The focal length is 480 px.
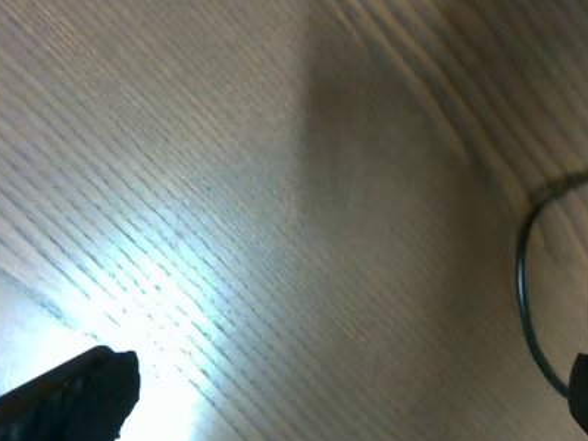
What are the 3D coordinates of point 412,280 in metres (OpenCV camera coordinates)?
(0.061, 0.031, 0.241)

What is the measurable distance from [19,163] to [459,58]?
211 millimetres

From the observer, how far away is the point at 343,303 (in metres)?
0.243

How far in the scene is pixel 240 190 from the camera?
0.768 ft

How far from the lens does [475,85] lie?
22.7cm

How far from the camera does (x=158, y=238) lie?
237 mm

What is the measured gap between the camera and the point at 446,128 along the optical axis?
0.230m

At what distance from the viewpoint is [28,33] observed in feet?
0.733

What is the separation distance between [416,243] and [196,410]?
139 mm

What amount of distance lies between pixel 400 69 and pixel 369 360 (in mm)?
148

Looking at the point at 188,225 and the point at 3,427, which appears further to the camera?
the point at 188,225

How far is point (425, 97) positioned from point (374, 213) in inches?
2.48

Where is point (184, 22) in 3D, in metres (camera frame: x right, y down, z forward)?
(-0.049, -0.090, 0.223)

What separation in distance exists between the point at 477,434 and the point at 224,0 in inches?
10.15

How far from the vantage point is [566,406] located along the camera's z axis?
25.3cm

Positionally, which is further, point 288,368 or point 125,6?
point 288,368

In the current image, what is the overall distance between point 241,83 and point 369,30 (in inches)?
2.60

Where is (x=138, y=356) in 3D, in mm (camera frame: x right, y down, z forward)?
(-74, 66, 246)

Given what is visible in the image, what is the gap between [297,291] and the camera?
0.242m

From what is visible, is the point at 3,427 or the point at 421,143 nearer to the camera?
the point at 3,427

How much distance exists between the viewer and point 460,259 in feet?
0.787
